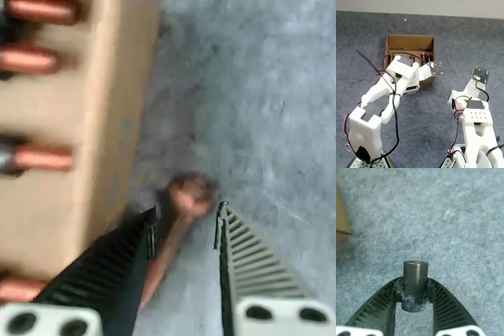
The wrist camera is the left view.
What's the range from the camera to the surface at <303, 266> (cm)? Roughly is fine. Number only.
13
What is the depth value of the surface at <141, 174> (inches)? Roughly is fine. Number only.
5
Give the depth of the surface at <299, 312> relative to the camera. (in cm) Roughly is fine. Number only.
8
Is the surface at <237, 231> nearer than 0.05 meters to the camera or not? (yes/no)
No.
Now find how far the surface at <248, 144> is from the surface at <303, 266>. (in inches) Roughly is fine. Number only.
2
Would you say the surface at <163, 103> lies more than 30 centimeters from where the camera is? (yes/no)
No.
